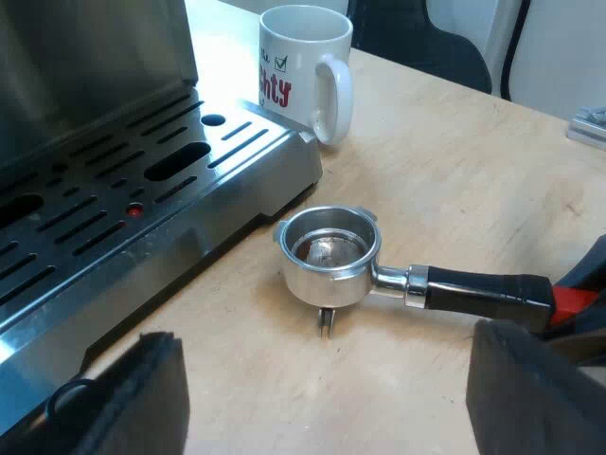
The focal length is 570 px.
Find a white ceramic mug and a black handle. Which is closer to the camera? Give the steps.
White ceramic mug: at (303, 66), depth ≈ 48.1 cm
Black handle: at (483, 292), depth ≈ 32.8 cm
Compare the depths: 32.8 < 48.1
Closer to the camera: black handle
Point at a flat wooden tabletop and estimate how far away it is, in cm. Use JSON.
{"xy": [454, 190], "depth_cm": 49.3}
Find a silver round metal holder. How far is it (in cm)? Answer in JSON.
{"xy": [329, 256], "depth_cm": 34.4}
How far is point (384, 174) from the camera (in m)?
0.50
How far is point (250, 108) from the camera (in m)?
0.46
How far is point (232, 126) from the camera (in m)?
0.43
